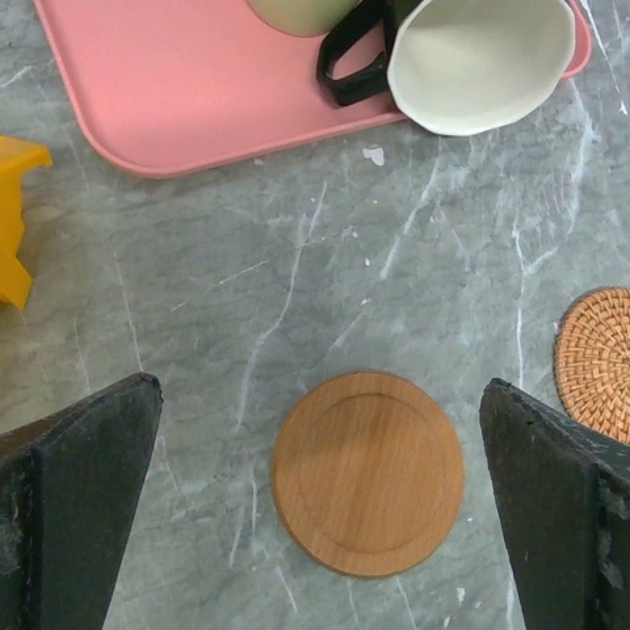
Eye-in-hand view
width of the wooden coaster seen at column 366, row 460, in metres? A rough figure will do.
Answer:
0.09
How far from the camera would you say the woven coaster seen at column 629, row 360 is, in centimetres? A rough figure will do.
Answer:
31
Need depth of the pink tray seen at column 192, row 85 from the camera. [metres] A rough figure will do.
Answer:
0.28
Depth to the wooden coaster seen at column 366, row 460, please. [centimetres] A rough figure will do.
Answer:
26
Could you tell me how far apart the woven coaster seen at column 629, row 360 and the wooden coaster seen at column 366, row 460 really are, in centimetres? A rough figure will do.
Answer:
16
